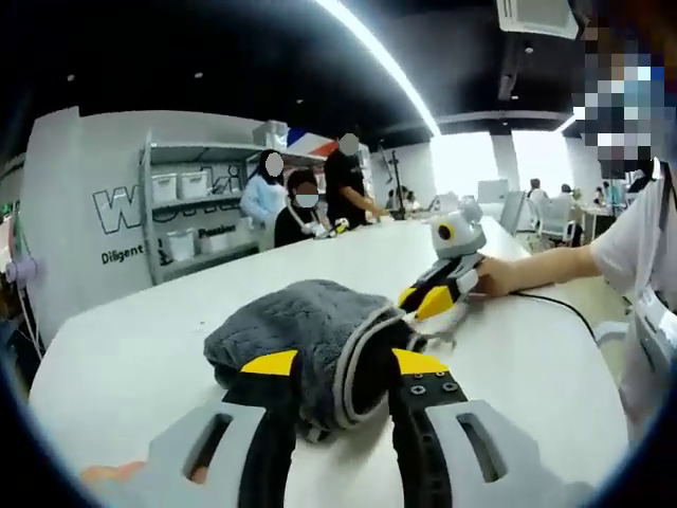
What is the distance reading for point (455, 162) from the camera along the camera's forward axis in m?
5.03

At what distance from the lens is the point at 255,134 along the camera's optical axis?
269.2cm

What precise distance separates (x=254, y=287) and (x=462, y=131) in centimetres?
625.2

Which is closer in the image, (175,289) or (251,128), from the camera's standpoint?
(175,289)

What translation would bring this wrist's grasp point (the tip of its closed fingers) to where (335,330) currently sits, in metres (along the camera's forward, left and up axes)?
(0.021, 0.002, -0.001)

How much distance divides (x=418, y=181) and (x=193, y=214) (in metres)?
5.41

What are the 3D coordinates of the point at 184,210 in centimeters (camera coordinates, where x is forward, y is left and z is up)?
(213.5, 187.0, 52.4)

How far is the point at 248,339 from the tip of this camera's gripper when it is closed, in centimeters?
8.1

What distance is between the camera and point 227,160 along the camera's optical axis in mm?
2532

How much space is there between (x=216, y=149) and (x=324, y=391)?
8.655 ft

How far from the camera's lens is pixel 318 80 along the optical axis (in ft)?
8.28

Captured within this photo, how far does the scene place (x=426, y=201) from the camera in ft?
18.66

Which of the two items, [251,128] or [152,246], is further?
[251,128]

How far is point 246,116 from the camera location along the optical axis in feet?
9.28

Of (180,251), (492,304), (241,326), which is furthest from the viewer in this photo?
(180,251)

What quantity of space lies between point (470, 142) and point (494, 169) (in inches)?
37.74

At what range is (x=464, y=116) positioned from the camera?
4026 millimetres

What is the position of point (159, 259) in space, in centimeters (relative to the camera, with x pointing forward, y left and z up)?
(166.6, 181.2, -5.3)

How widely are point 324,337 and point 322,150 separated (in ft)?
16.67

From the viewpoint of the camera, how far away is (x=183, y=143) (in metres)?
1.55

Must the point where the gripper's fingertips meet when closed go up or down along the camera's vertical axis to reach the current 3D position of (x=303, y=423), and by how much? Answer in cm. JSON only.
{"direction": "down", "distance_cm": 7.9}

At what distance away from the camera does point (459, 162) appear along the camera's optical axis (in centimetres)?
497.1

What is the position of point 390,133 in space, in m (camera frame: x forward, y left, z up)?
(5.391, -1.302, 3.278)

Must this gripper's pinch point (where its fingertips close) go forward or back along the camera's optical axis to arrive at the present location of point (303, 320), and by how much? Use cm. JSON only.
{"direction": "forward", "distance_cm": 3.8}

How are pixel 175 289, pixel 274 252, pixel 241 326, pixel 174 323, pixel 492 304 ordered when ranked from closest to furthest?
pixel 241 326, pixel 492 304, pixel 174 323, pixel 175 289, pixel 274 252

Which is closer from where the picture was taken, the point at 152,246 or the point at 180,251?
the point at 152,246

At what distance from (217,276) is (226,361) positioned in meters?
0.67
